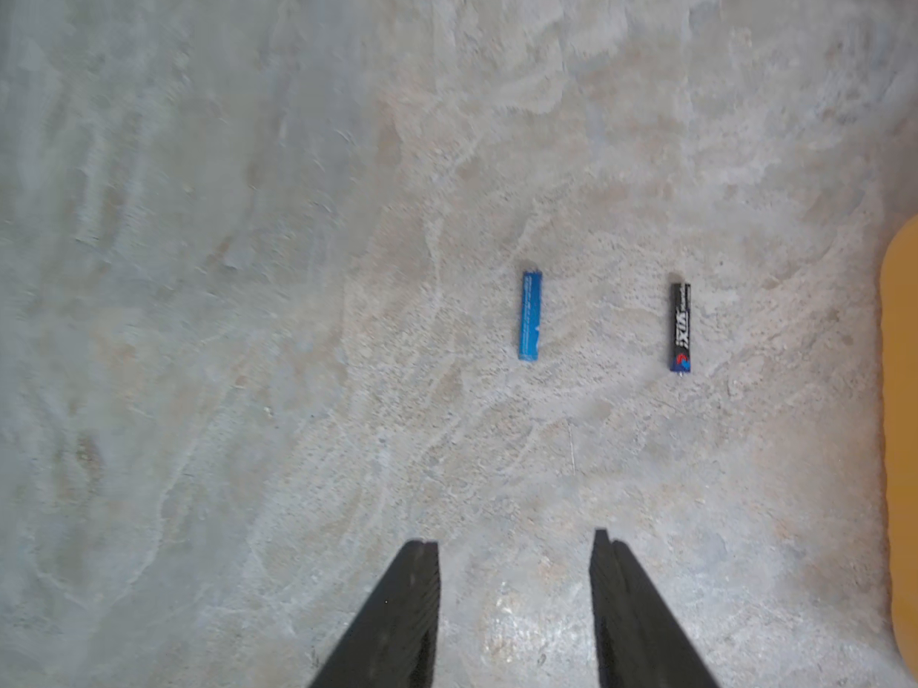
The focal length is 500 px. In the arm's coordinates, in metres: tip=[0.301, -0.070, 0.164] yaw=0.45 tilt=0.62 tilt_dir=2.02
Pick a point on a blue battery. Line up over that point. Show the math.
Blue battery: pixel (531, 277)
Where the gripper would land: (523, 428)
Gap right in the image ≈ 0.004 m
Gap up in the image ≈ 0.068 m
Image right, in the arm's axes = (cos(yaw), sin(yaw)) = (cos(0.45), sin(0.45)) = (0.900, 0.435)
Image up, in the arm's axes = (-sin(yaw), cos(yaw)) = (-0.435, 0.900)
Move = gap right × image right + gap up × image up = 0.004 × (0.900, 0.435) + 0.068 × (-0.435, 0.900) = (-0.026, 0.063) m
Goal = tip + move = (0.301, -0.070) + (-0.026, 0.063) = (0.275, -0.007) m
Distance to move = √((-0.026)² + 0.063²) = 0.068 m
Already lined up (within 0.02 m)? 0.068 ≥ 0.02, so no
